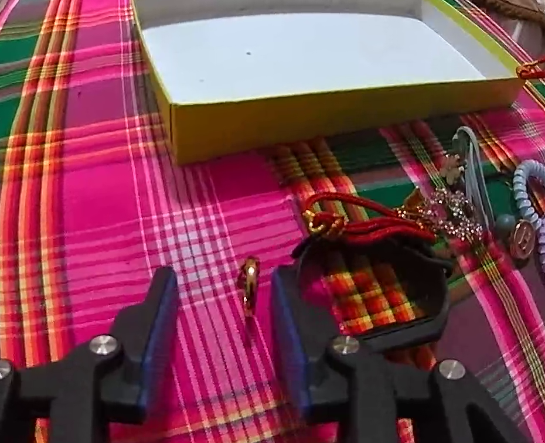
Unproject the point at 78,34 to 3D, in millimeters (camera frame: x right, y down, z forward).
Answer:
(-134, -130, 201)

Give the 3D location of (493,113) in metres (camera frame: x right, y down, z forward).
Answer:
(0.176, -0.077, 0.233)

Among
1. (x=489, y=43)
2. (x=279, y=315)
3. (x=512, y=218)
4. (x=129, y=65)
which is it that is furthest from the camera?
(x=489, y=43)

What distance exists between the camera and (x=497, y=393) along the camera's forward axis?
4.80 inches

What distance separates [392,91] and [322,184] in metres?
0.060

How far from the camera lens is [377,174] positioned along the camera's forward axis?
0.174m

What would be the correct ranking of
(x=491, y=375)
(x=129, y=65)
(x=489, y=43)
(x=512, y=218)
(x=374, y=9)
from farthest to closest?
(x=374, y=9) > (x=489, y=43) > (x=129, y=65) > (x=512, y=218) > (x=491, y=375)

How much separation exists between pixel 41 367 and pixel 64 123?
133 millimetres

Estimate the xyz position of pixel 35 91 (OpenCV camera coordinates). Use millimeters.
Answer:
(-135, -73, 164)

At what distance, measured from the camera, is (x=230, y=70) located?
0.196 m

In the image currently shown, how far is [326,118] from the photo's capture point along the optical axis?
16.5cm

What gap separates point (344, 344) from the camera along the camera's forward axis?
0.083 m

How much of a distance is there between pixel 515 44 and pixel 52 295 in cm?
52.0

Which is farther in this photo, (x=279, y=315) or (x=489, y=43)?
(x=489, y=43)

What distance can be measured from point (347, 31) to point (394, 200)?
0.523 ft

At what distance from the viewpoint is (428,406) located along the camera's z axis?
7.2 cm

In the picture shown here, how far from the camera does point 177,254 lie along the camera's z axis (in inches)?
5.23

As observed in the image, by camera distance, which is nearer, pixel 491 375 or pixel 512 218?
pixel 491 375

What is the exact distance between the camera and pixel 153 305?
0.097 meters

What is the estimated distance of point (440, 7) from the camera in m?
0.274

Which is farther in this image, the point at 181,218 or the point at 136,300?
the point at 181,218

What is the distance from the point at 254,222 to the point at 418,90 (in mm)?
113

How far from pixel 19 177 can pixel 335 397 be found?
0.153 meters
